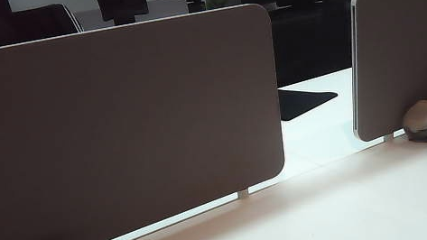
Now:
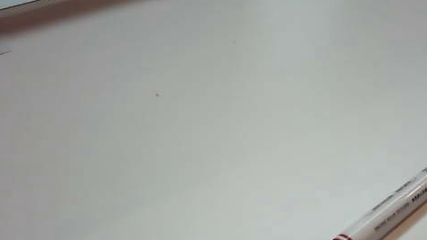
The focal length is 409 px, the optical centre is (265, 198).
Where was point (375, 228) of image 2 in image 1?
out of view
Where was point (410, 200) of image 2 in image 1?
out of view
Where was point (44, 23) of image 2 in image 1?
out of view
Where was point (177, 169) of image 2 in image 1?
out of view
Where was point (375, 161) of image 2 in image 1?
out of view
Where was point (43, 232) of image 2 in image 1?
out of view
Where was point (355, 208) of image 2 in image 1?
out of view
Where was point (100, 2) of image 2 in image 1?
out of view
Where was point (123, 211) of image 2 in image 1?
out of view
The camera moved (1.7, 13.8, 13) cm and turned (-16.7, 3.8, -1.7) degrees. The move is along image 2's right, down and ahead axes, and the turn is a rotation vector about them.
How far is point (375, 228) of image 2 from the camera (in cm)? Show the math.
Same point in image 1: out of view, so can't triangulate
Depth ~ 22.4 cm
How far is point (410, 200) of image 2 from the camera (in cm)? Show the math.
Same point in image 1: out of view, so can't triangulate
Depth ~ 23.7 cm
